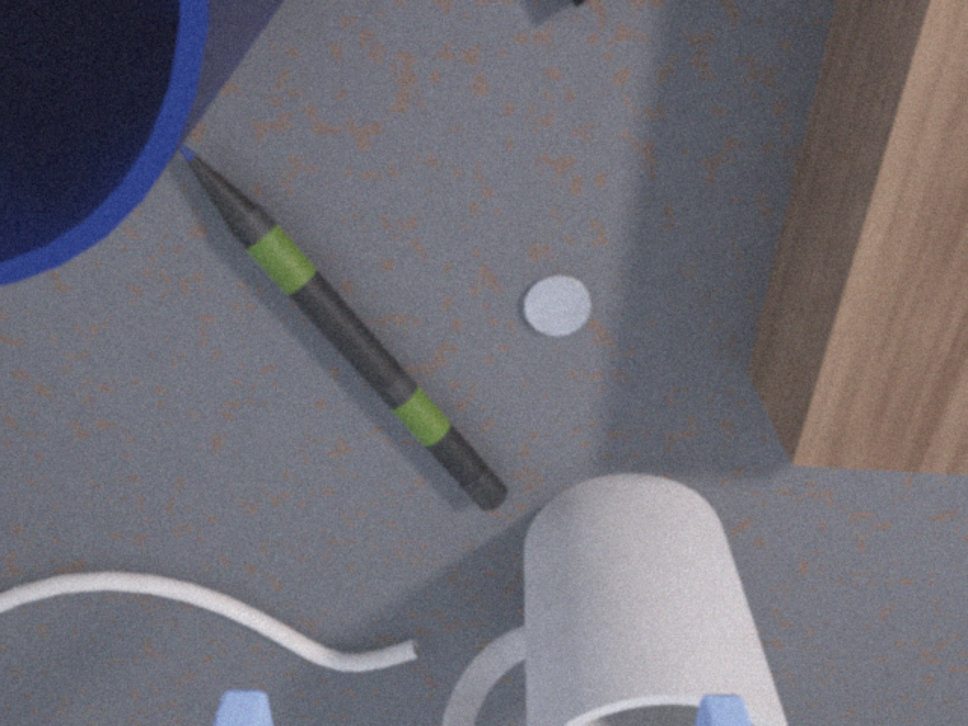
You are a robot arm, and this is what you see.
(1) Should the TCP slide left or right to align with the pen seen at (348, 335)?
Solution: From what I can see, left.
(2) Is it the coin seen at (557, 304) or the mug seen at (626, 614) that's closer to the gripper fingers?
Solution: The mug is nearest.
(3) how far ahead along the gripper direction is the pen seen at (348, 335)
(Unit: m)
Solution: Roughly 0.119 meters.
(4) From this vantage point, how far off is the block seen at (876, 251), in m?
Solution: Looks like 0.169 meters.
(5) What two moves in the plane normal to the approach direction would put the TCP in line with the block seen at (876, 251), in m?
Solution: 0.081 meters right and 0.036 meters up, then it's aligned.
